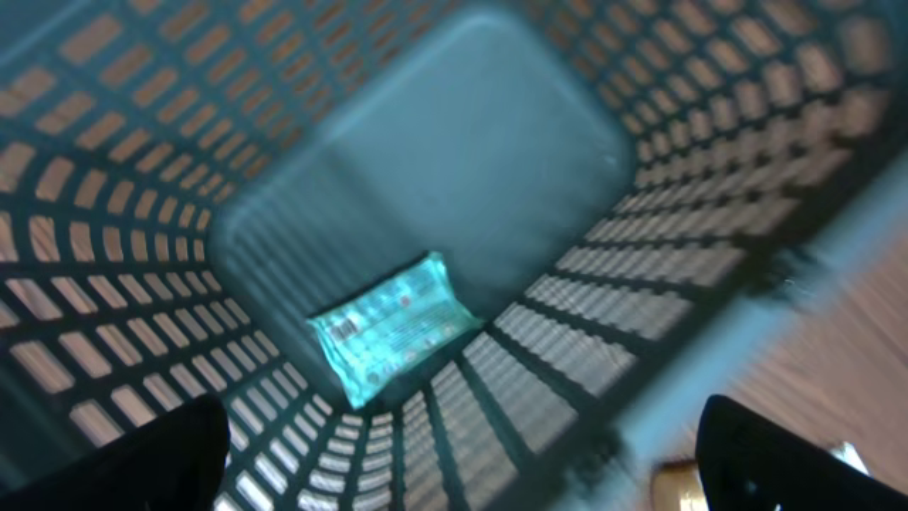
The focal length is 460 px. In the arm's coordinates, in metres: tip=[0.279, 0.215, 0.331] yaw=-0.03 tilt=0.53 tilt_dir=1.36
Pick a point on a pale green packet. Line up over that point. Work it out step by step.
Pale green packet: at (389, 327)
Going straight down, the gripper lands at: (416, 318)
Gap right in the image ≈ -0.023 m
Gap up in the image ≈ -0.008 m
Image right, in the arm's axes = (cos(yaw), sin(yaw)) = (cos(-0.03), sin(-0.03)) = (1.000, -0.030)
Image up, in the arm's axes = (-sin(yaw), cos(yaw)) = (0.030, 1.000)
Move = gap right × image right + gap up × image up = -0.023 × (1.000, -0.030) + (-0.008) × (0.030, 1.000) = (-0.023, -0.007) m
Target = tip + move = (0.279, 0.215) + (-0.023, -0.007) = (0.256, 0.208) m
Distance to move = √((-0.023)² + (-0.007)²) = 0.024 m
Lined up to begin with (within 0.02 m)? 0.024 ≥ 0.02, so no
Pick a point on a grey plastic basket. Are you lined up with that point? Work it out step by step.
Grey plastic basket: at (626, 149)
Going straight down, the gripper lands at: (416, 318)
Gap right in the image ≈ 0.189 m
Gap up in the image ≈ 0.154 m
Image right, in the arm's axes = (cos(yaw), sin(yaw)) = (cos(-0.03), sin(-0.03)) = (1.000, -0.030)
Image up, in the arm's axes = (-sin(yaw), cos(yaw)) = (0.030, 1.000)
Move = gap right × image right + gap up × image up = 0.189 × (1.000, -0.030) + 0.154 × (0.030, 1.000) = (0.194, 0.148) m
Target = tip + move = (0.279, 0.215) + (0.194, 0.148) = (0.473, 0.363) m
Distance to move = √(0.194² + 0.148²) = 0.244 m
Lined up (within 0.02 m)? 0.244 ≥ 0.02, so no
